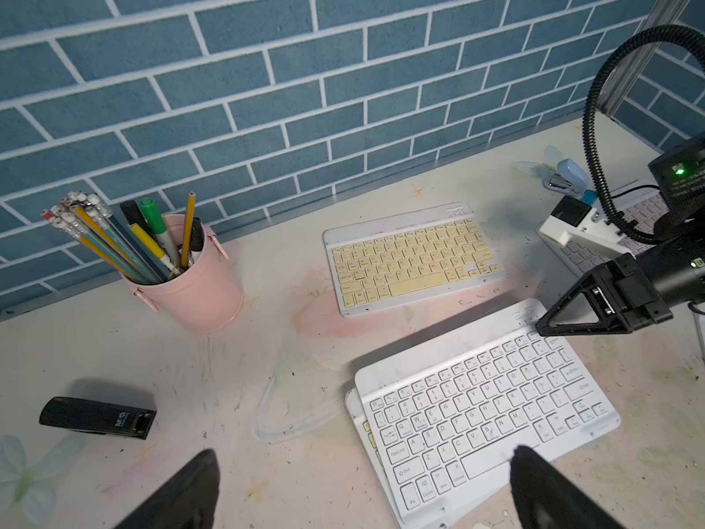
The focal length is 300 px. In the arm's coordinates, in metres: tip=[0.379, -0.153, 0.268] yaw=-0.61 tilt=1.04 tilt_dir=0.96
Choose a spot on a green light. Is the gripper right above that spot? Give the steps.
Green light: pixel (677, 172)
Going straight down, the gripper lands at: (365, 475)
Offset right in the picture ≈ 0.258 m
Offset up in the picture ≈ 0.194 m
Picture right, in the arm's axes = (cos(yaw), sin(yaw)) = (cos(-0.61), sin(-0.61)) = (0.820, -0.573)
Picture up, in the arm's axes = (-sin(yaw), cos(yaw)) = (0.573, 0.820)
Move = offset right * picture right + offset up * picture up = 0.258 * (0.820, -0.573) + 0.194 * (0.573, 0.820) = (0.323, 0.011) m
New position = tip + move = (0.379, -0.153) + (0.323, 0.011) = (0.702, -0.142) m
Distance to move = sqrt(0.323^2 + 0.011^2) = 0.323 m
Lined up (within 0.02 m)? 0.323 >= 0.02, so no
